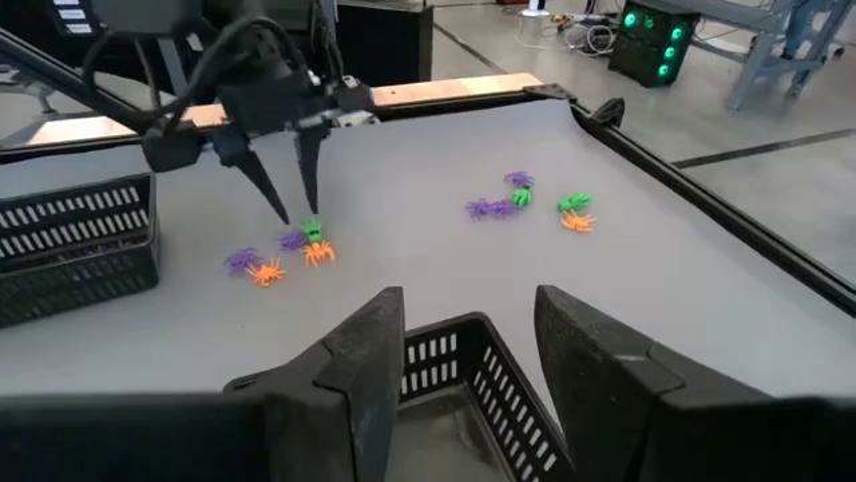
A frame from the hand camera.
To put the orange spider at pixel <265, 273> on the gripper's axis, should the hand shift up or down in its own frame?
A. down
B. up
A.
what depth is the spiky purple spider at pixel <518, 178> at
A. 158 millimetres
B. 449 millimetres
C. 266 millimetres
B.
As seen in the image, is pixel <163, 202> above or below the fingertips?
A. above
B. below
A.
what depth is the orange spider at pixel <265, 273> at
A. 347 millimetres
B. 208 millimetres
A.
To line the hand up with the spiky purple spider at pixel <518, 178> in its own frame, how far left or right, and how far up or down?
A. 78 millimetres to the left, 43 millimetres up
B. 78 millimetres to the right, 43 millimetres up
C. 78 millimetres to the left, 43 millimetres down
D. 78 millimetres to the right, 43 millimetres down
D.
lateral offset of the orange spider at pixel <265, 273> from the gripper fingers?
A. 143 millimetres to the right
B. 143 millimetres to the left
B.
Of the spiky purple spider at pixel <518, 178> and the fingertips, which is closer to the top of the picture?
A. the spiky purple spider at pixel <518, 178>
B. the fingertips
A.
